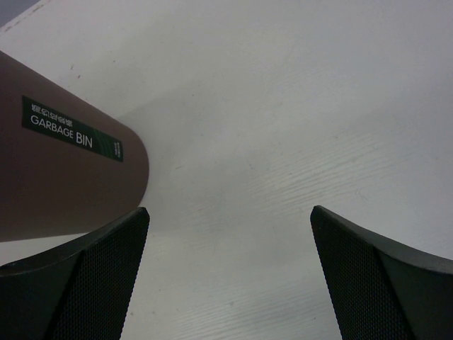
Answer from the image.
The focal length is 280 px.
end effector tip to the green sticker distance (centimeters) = 18.8
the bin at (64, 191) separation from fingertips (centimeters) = 17.8
